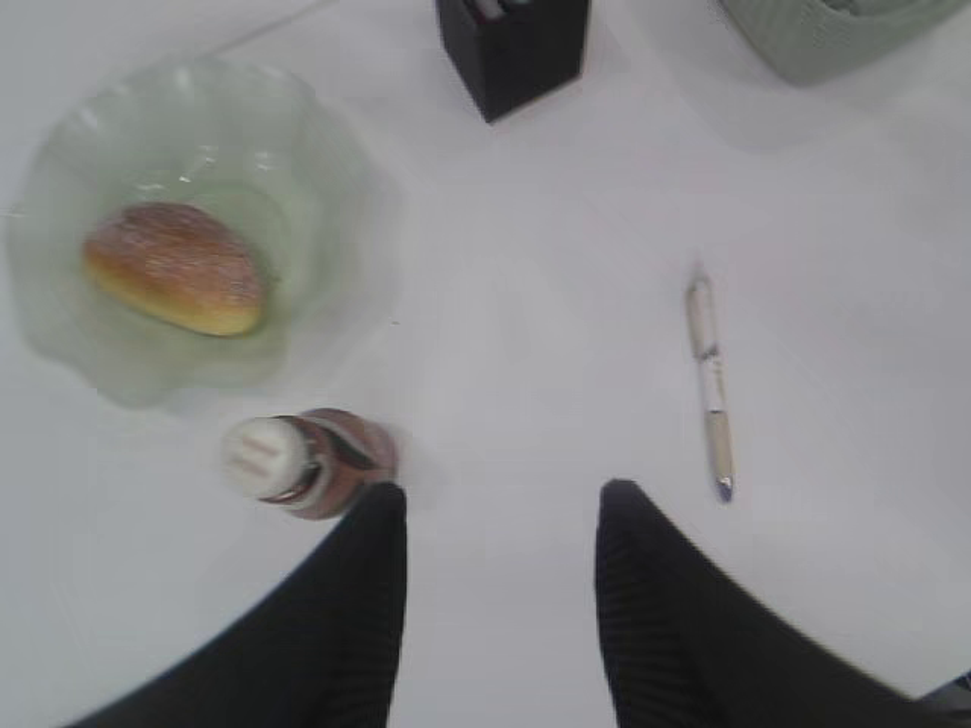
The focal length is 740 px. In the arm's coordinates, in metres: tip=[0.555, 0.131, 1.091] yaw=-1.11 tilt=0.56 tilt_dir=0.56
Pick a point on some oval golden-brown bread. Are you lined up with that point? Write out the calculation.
Oval golden-brown bread: pixel (167, 258)
Going straight down, the gripper lands at: (525, 497)
Offset right in the image ≈ -0.203 m
Offset up in the image ≈ 0.132 m
Image right, in the arm's axes = (cos(yaw), sin(yaw)) = (cos(-1.11), sin(-1.11)) = (0.445, -0.896)
Image up, in the arm's axes = (-sin(yaw), cos(yaw)) = (0.896, 0.445)
Move = offset right * image right + offset up * image up = -0.203 * (0.445, -0.896) + 0.132 * (0.896, 0.445) = (0.028, 0.241) m
Target = tip + move = (0.555, 0.131) + (0.028, 0.241) = (0.583, 0.372) m
Distance to move = sqrt(0.028^2 + 0.241^2) = 0.243 m
Lined up (within 0.02 m)? 0.243 >= 0.02, so no
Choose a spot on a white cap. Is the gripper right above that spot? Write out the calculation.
White cap: pixel (264, 451)
Going straight down, the gripper lands at: (525, 497)
Offset right in the image ≈ -0.101 m
Offset up in the image ≈ 0.020 m
Image right, in the arm's axes = (cos(yaw), sin(yaw)) = (cos(-1.11), sin(-1.11)) = (0.445, -0.896)
Image up, in the arm's axes = (-sin(yaw), cos(yaw)) = (0.896, 0.445)
Move = offset right * image right + offset up * image up = -0.101 * (0.445, -0.896) + 0.020 * (0.896, 0.445) = (-0.027, 0.099) m
Target = tip + move = (0.555, 0.131) + (-0.027, 0.099) = (0.528, 0.230) m
Distance to move = sqrt((-0.027)^2 + 0.099^2) = 0.103 m
Lined up (within 0.02 m)? 0.103 >= 0.02, so no
